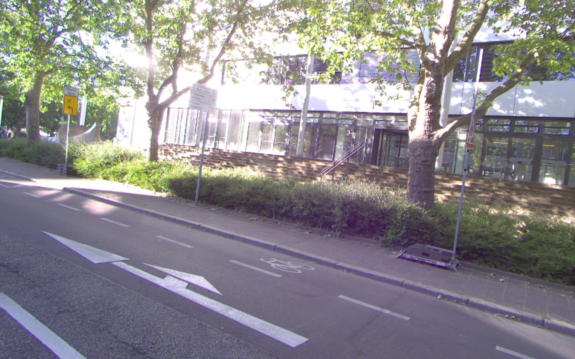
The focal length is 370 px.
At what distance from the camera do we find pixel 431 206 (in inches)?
334

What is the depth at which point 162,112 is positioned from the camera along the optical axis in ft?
48.6

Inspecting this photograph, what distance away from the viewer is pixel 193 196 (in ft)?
39.0

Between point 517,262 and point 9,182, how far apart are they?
14673 millimetres

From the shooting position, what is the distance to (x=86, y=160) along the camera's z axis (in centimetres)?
1522

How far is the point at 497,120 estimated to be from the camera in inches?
875

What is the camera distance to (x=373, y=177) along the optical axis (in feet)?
54.6

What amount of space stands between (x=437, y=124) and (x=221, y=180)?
21.7ft

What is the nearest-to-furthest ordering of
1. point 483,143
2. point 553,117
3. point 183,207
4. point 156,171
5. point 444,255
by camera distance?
1. point 444,255
2. point 183,207
3. point 156,171
4. point 553,117
5. point 483,143

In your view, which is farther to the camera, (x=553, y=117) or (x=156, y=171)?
(x=553, y=117)

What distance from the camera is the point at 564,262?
21.3 feet

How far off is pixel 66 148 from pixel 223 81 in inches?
604

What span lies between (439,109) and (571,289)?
4319 mm

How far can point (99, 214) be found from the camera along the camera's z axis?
28.9 ft

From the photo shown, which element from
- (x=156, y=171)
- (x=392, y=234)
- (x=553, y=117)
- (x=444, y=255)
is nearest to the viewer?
(x=444, y=255)

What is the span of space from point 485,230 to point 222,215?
6604 mm

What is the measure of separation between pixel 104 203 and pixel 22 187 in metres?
3.16

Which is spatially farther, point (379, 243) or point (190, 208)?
point (190, 208)

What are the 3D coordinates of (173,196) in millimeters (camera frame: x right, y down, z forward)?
(-3772, 546, 12609)

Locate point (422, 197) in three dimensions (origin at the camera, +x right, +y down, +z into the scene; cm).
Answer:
(315, 40, 843)

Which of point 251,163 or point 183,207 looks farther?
point 251,163

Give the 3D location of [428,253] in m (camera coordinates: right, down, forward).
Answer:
(2.76, 1.39, 7.13)

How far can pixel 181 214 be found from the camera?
9917mm
